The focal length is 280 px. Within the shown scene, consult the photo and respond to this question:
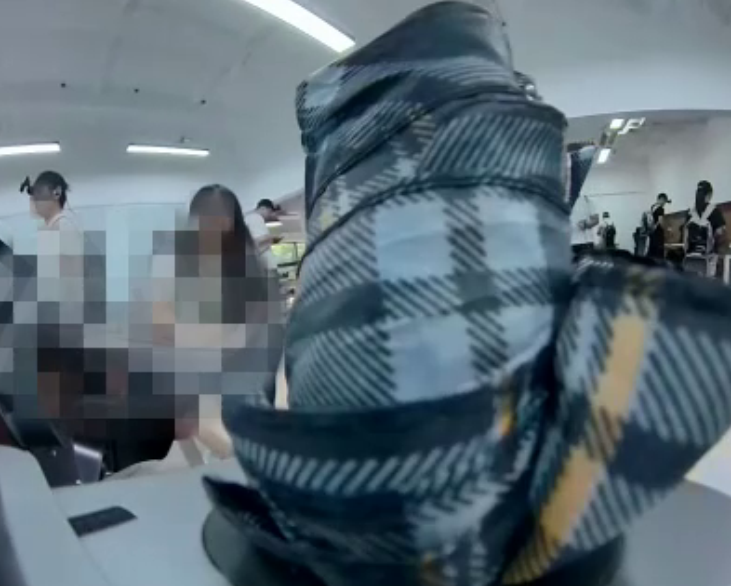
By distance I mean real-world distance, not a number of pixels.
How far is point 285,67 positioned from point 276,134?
5.748 ft

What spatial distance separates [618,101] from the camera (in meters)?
1.80

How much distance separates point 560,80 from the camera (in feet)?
6.98

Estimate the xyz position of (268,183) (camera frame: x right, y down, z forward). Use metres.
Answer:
(-2.013, -2.219, 5.501)

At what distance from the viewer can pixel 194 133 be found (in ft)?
15.05

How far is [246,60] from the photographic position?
3134mm

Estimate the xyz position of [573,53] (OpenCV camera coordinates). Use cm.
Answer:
(212.9, -262.5, 194.3)

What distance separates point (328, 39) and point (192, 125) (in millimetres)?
3701

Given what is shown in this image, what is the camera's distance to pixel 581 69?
6.409 ft

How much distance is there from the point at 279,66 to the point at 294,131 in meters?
1.40

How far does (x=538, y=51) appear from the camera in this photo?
2174 mm

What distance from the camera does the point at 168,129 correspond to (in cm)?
425.9

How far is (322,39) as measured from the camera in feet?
6.65

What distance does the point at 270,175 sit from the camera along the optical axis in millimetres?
5414

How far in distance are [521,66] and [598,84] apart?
0.88 meters

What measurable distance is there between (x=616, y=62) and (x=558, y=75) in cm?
65.4

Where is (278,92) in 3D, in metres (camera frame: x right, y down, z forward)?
(-1.480, -3.169, 3.911)
